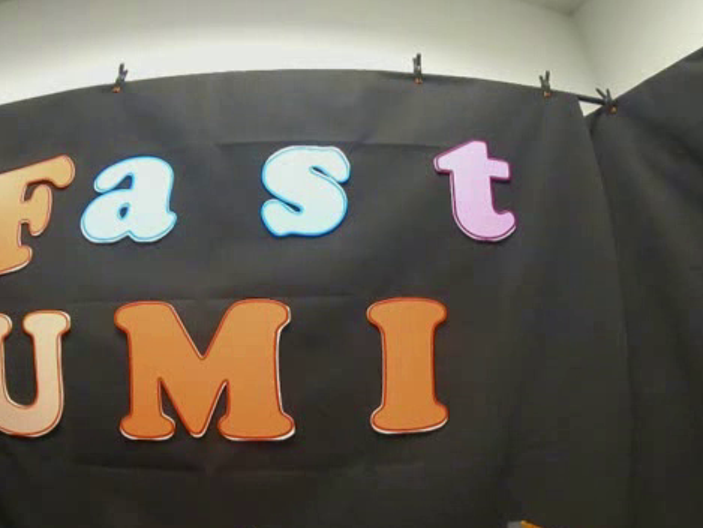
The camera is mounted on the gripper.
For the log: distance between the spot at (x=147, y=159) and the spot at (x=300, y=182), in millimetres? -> 437mm
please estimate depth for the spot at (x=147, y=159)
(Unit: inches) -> 49.0in
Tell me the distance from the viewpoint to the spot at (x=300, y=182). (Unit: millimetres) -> 1228mm
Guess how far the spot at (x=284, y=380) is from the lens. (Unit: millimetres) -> 998mm
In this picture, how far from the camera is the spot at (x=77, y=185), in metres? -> 1.204m
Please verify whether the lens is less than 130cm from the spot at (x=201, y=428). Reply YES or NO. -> YES
